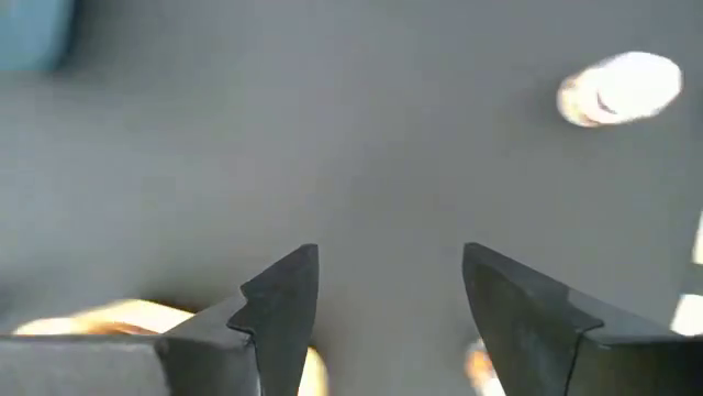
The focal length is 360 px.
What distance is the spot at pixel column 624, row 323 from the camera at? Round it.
about 6 cm
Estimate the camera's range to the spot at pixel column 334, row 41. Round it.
about 27 cm
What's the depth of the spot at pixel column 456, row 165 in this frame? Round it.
about 28 cm
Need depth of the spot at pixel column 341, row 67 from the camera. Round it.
about 28 cm
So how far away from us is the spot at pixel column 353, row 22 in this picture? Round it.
about 27 cm
